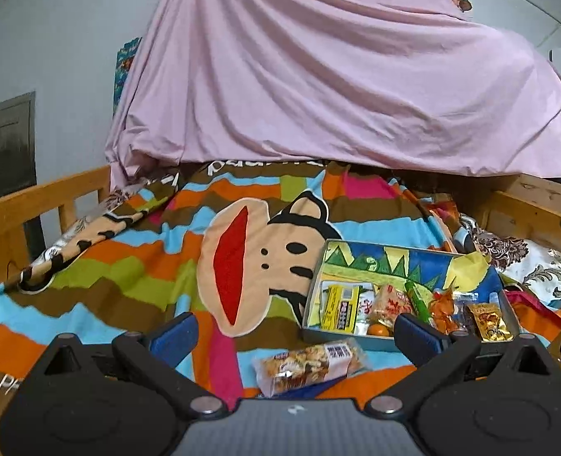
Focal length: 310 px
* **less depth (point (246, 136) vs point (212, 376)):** point (212, 376)
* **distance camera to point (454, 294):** 0.49 meters
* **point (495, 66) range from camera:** 0.62 meters
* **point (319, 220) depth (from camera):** 0.66 meters
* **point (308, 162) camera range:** 0.78 meters
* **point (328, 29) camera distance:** 0.76 meters
